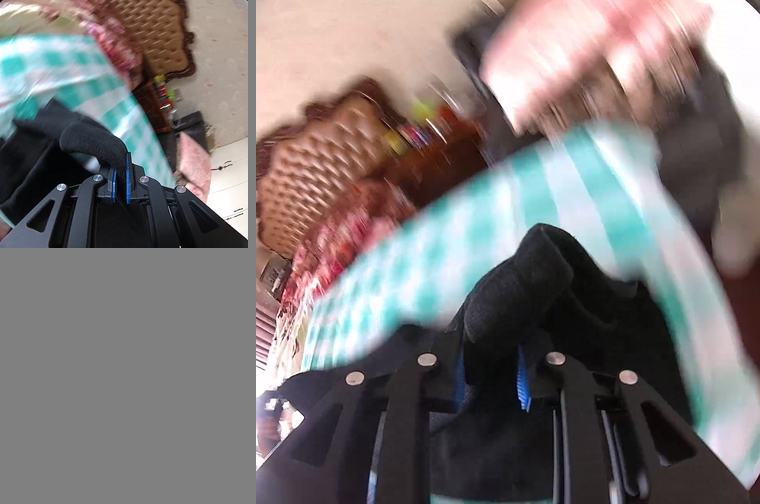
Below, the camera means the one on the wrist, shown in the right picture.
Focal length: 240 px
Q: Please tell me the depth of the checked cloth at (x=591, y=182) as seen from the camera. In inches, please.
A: 14.3
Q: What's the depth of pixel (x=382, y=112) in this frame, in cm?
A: 108.1
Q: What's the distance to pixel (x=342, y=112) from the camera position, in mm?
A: 999
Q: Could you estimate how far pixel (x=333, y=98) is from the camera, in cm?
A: 95.5
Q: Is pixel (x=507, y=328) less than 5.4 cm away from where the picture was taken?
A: nope
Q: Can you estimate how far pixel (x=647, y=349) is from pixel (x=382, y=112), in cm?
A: 154.0
